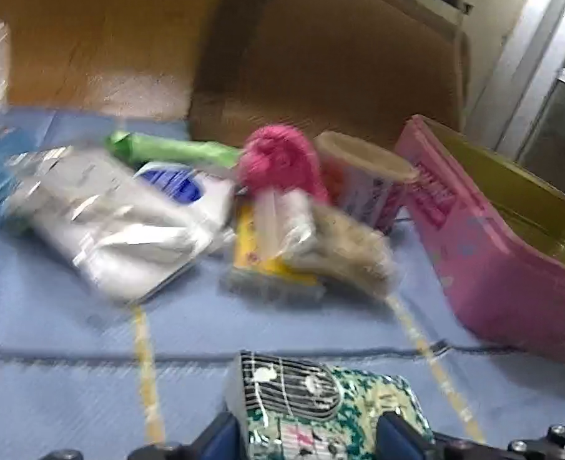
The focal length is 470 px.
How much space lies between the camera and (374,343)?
0.237 metres

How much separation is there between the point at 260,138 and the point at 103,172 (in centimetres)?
10.4

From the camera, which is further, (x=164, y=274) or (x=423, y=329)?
(x=423, y=329)

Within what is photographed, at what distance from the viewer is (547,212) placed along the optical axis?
53.8cm

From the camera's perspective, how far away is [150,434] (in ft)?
0.487

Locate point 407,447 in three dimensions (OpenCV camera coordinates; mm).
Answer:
(32, 54, 106)

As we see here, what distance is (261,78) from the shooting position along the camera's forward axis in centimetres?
51.4

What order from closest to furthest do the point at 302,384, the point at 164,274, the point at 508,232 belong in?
the point at 302,384, the point at 164,274, the point at 508,232

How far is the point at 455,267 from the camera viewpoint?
310 millimetres

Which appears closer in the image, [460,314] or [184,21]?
[460,314]

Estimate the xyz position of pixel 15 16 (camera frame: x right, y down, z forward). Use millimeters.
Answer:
(-280, -238, 396)

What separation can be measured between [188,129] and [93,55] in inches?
5.62

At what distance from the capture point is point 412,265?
1.095 ft

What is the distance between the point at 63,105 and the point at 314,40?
0.283 meters

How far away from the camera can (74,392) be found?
15.1 centimetres

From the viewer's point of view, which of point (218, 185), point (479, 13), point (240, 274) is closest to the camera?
point (240, 274)

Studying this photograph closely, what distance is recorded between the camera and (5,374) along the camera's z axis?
145mm

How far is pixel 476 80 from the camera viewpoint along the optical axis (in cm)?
68.8

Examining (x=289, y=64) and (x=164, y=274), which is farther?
(x=289, y=64)

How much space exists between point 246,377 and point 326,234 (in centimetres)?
12.1

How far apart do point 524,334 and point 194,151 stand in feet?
0.878

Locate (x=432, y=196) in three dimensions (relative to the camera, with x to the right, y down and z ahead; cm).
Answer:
(12.5, -3.1, 38.1)

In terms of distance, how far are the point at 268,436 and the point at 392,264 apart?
0.531 ft
